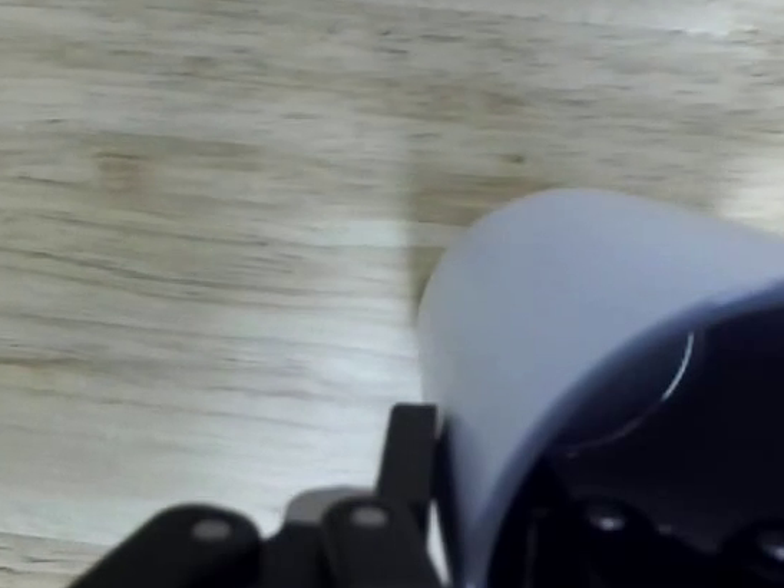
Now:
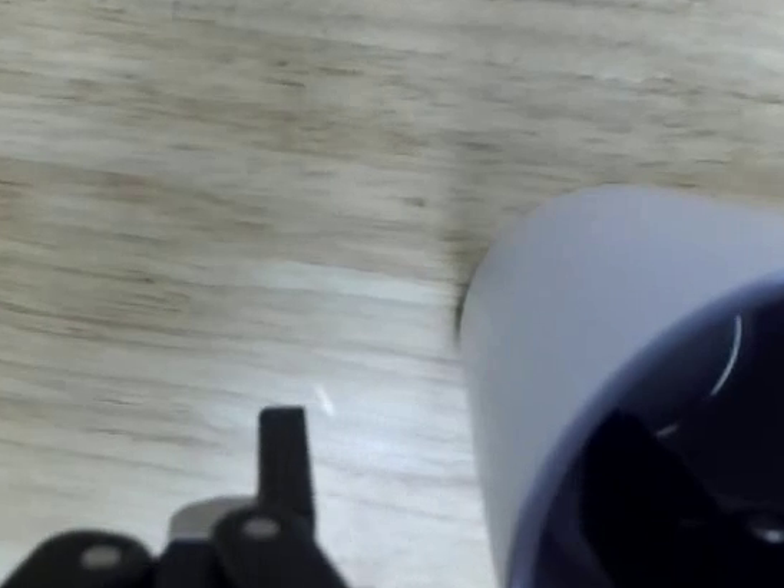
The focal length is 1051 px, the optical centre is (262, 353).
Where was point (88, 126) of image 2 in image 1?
[204, 100]
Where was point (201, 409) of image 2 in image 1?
[315, 364]
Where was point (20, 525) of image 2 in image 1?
[143, 481]
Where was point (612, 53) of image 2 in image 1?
[700, 9]
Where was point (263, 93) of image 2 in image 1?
[369, 62]
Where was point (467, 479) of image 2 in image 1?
hidden
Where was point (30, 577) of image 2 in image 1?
on the gripper
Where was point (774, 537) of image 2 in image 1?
on the gripper
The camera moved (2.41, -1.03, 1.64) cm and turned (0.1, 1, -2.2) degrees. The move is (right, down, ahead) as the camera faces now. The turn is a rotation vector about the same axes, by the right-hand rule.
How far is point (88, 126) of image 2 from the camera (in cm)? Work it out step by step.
Match in image 1: (204, 100)
Lens distortion: small
Corrected for the turn = (204, 100) rotated by (-0.1, -1, 2.2) degrees = (195, 99)
Parallax in x = 195 - 88 = 107 px
Pixels from centre = 195 - 262 = -67 px
Depth = (focal length · move right - pixels from centre · move ahead) / parallax = (1051 · 2.41 - (-67) · 1.64) / 107 = (2532.91 - (-109.88)) / 107 = 2642.79 / 107 = 24.7 cm
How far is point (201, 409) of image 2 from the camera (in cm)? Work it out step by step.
Match in image 1: (315, 364)
Lens distortion: small
Corrected for the turn = (315, 364) rotated by (-0.1, -1, 2.2) degrees = (296, 367)
Parallax in x = 296 - 201 = 95 px
Pixels from centre = 296 - 262 = 34 px
Depth = (focal length · move right - pixels from centre · move ahead) / parallax = (1051 · 2.41 - 34 · 1.64) / 95 = (2532.91 - 55.76) / 95 = 2477.15 / 95 = 26.1 cm
